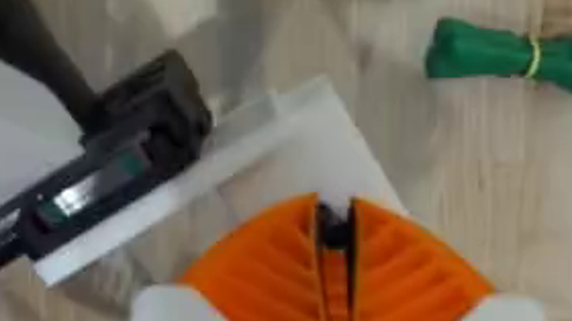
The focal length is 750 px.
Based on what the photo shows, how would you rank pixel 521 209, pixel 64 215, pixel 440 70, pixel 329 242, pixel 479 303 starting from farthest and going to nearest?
pixel 521 209 > pixel 440 70 > pixel 329 242 > pixel 64 215 > pixel 479 303

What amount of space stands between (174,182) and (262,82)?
0.197 metres

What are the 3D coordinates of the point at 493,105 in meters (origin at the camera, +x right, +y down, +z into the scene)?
(0.107, -0.028, 0.380)

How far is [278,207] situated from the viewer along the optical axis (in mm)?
195

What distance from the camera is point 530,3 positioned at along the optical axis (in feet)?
1.204

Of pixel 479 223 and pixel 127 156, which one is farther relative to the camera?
pixel 479 223

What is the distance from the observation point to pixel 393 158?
0.386m

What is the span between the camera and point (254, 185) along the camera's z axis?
0.192 m

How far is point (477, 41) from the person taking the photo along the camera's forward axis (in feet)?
1.141

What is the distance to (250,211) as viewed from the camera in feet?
0.651

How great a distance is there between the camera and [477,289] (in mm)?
162

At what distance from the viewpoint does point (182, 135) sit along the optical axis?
0.179 m

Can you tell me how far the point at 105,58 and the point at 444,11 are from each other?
167mm

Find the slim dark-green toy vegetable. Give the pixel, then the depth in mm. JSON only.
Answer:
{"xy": [530, 58], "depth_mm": 350}

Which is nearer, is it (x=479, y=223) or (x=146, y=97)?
(x=146, y=97)

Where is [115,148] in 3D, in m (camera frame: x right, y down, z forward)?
(-0.039, -0.003, 0.176)

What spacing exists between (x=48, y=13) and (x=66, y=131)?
20.6 cm

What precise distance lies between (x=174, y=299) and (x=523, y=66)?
0.249 meters
